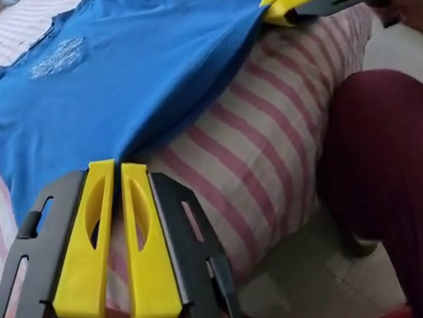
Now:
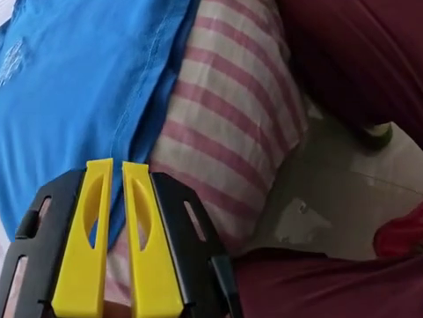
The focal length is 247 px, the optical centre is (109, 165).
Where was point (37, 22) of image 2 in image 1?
[102, 27]
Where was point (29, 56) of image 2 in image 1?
[86, 58]
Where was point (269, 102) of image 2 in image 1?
[290, 192]
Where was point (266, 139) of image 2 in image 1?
[275, 222]
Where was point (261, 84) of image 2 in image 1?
[291, 176]
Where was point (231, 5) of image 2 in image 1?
[293, 100]
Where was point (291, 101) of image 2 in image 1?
[305, 195]
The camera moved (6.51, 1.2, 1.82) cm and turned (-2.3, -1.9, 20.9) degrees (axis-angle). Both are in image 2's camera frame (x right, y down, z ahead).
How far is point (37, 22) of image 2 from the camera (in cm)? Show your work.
In image 1: (102, 27)
Lens distortion: too large to triangulate
Depth by eye ~ 62.8 cm
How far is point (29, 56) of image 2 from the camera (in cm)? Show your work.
In image 1: (86, 58)
Lens distortion: too large to triangulate
Depth by eye ~ 57.0 cm
